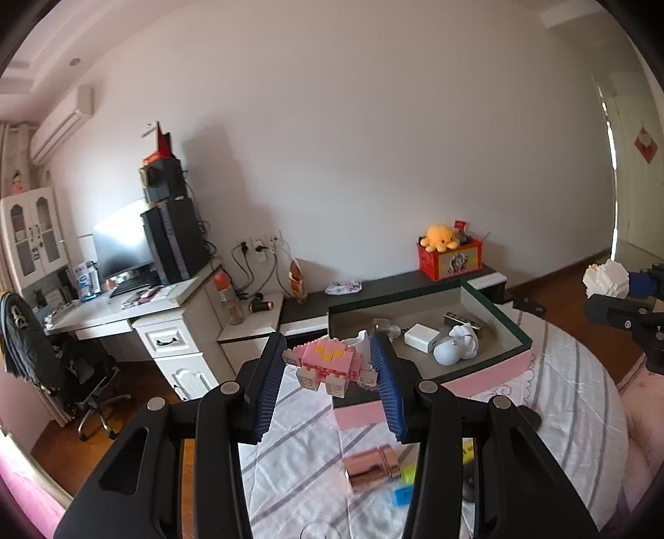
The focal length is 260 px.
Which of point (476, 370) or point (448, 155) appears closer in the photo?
point (476, 370)

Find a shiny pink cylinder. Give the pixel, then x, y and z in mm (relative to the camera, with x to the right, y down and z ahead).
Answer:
(372, 469), at (44, 187, 188)

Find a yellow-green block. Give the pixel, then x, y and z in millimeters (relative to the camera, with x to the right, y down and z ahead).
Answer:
(409, 473), at (85, 203, 189)

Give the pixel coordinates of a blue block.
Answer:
[403, 496]

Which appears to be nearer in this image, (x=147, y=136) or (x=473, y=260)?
(x=147, y=136)

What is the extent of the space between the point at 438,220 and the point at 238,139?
1186 mm

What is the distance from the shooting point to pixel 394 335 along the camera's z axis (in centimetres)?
41.8

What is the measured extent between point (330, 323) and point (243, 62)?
4.760ft

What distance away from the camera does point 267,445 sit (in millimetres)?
268

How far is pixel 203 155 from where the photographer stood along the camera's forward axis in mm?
1166

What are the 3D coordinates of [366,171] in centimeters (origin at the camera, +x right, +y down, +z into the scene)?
(21.3, -52.7, 124.9)

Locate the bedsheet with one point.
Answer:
[560, 394]

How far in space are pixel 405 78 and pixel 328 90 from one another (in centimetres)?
45.5

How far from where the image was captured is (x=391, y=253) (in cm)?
139.9

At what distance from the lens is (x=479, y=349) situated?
13.37 inches

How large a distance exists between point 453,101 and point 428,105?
194mm

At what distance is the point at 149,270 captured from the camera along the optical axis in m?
1.245

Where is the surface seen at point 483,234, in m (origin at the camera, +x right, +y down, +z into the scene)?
(1.002, -0.247, 1.388)

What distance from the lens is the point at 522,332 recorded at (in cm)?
27.1

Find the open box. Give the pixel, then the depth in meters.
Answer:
(515, 332), 0.290 meters

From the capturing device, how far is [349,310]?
479 mm

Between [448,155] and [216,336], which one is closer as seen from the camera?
[216,336]

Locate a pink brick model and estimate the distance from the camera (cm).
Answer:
[328, 365], 9.6 cm
